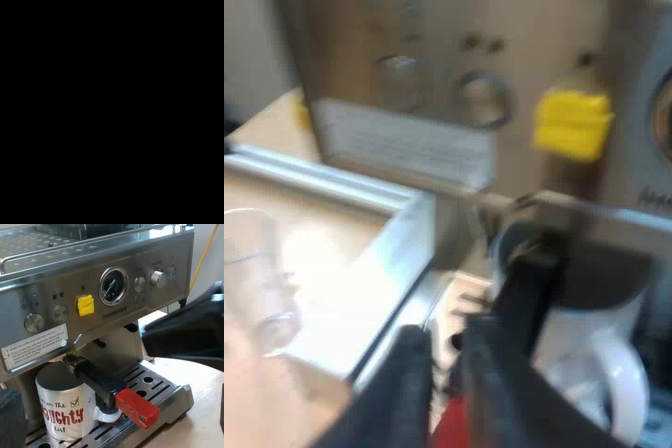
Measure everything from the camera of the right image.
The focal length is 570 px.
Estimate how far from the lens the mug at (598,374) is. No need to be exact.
approximately 31 centimetres
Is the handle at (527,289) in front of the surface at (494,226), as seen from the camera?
yes
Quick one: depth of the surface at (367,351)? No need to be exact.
approximately 39 centimetres
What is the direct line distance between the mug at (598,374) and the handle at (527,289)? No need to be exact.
approximately 10 centimetres
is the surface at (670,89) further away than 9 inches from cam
no
